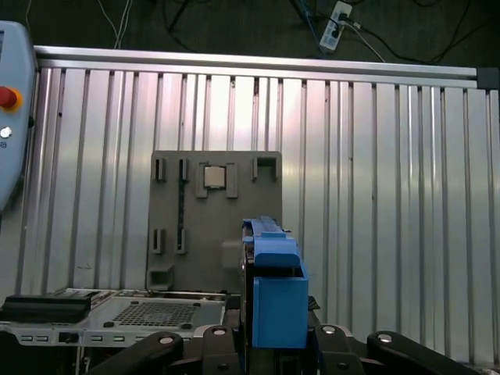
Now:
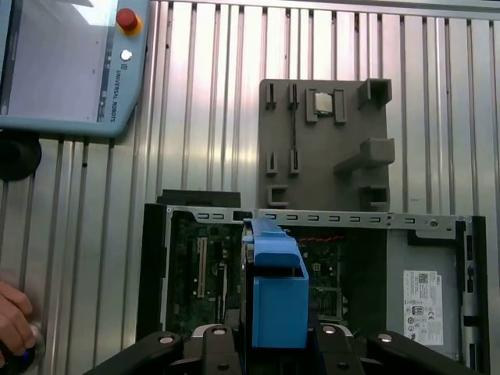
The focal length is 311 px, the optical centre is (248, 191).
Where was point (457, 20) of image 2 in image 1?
[362, 84]
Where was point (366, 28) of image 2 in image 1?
[265, 93]
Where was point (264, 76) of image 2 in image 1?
[157, 147]
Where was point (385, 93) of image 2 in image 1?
[275, 168]
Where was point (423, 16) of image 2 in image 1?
[327, 80]
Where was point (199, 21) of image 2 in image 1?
[92, 89]
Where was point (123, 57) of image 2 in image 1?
[2, 135]
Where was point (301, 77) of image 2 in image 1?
[196, 148]
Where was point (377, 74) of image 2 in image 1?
[275, 142]
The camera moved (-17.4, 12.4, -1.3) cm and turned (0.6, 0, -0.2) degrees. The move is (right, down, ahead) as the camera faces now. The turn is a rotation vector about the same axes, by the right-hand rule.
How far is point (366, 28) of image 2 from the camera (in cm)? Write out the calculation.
In image 1: (265, 93)
Lens distortion: small
Corrected for the turn = (265, 93) rotated by (-0.6, 0, 0.2) degrees = (265, 97)
Parallax in x = 265 - 366 = -101 px
Pixels from centre = 265 - 248 = 17 px
Depth = (focal length * move right - pixels from centre * move ahead) / parallax = (311 * (-17.4) - 17 * (-1.3)) / (-101) = (-5411.4 - (-22.1)) / (-101) = -5389.3 / (-101) = 53.4 cm
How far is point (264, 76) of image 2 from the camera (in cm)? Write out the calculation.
In image 1: (157, 147)
Lens distortion: small
Corrected for the turn = (157, 147) rotated by (-0.6, 0, 0.2) degrees = (157, 150)
Parallax in x = 157 - 264 = -107 px
Pixels from centre = 157 - 248 = -91 px
Depth = (focal length * move right - pixels from centre * move ahead) / parallax = (311 * (-17.4) - (-91) * (-1.3)) / (-107) = (-5411.4 - 118.3) / (-107) = -5529.7 / (-107) = 51.7 cm
